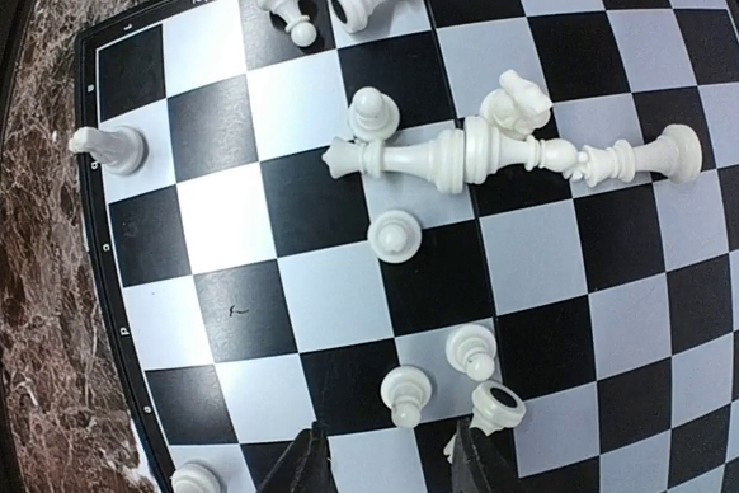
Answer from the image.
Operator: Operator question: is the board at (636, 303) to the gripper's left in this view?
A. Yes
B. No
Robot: B.
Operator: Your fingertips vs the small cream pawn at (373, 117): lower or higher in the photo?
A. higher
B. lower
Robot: B.
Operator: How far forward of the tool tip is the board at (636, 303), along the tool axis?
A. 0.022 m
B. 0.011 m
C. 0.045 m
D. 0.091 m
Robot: C.
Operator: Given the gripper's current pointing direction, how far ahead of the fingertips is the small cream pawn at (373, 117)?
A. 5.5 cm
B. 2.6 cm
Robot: A.
